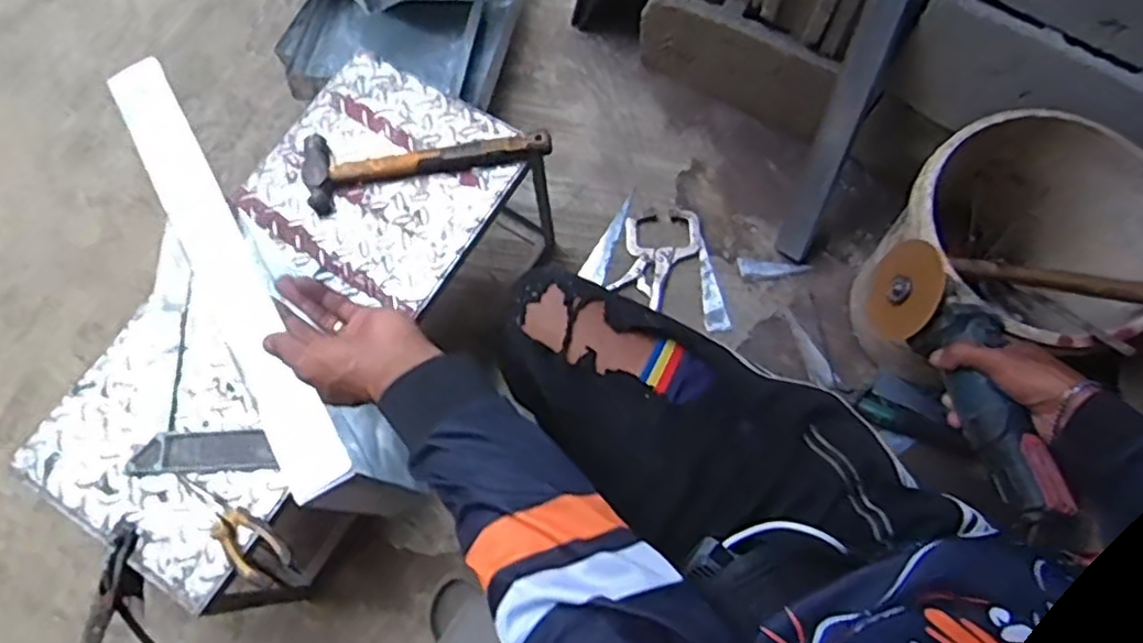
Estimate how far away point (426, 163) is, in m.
0.91
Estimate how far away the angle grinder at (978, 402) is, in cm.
65.9
